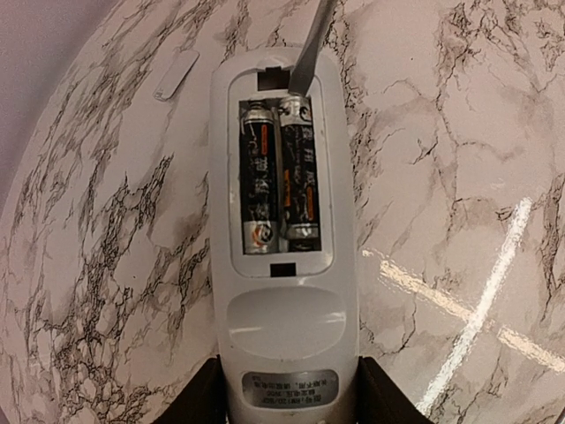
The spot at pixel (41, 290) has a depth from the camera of 27.2 cm.
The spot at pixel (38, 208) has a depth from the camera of 29.7 cm.
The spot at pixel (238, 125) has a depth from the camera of 8.4 cm.
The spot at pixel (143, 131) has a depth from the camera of 25.9 cm.
